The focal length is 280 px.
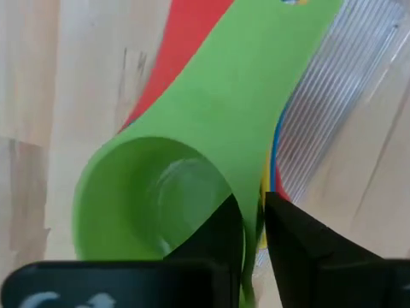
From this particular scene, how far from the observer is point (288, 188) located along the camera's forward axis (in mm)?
180

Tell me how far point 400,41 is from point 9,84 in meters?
0.248

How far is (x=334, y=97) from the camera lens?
0.531 feet

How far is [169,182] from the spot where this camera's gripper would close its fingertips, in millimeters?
51

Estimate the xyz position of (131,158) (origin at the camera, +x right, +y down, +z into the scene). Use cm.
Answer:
(-3.2, 0.2, 12.5)

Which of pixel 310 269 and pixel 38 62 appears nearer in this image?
pixel 310 269

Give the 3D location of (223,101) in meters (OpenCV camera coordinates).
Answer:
(0.007, -0.019, 0.101)

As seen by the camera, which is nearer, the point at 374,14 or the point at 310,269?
the point at 310,269

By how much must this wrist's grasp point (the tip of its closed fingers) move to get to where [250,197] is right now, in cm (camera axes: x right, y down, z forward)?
(-0.3, -0.6, -1.6)

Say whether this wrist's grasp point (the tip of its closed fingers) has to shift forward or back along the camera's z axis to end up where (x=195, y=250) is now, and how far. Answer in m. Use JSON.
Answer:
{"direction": "back", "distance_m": 0.046}

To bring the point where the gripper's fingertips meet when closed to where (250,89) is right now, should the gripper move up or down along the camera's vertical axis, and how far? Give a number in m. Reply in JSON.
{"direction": "up", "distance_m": 0.043}

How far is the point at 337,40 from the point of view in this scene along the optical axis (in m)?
0.154

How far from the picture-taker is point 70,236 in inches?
8.56

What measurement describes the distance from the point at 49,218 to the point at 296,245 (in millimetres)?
206

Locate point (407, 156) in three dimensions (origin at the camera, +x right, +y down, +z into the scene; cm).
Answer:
(12.7, 0.1, 16.2)

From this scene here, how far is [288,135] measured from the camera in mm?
172

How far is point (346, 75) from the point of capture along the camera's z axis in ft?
0.517

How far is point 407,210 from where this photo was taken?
16.9cm

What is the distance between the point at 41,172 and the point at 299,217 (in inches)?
7.66

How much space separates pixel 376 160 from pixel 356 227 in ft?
0.155

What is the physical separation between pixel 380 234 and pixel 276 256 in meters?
0.132

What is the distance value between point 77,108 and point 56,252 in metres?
0.115

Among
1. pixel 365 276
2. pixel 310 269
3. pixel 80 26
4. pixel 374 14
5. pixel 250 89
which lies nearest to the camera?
pixel 365 276

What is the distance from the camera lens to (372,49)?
152 millimetres

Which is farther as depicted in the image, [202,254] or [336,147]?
[336,147]

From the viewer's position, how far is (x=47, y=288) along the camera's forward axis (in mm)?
37

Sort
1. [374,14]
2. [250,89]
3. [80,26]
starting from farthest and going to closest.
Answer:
[80,26] → [374,14] → [250,89]
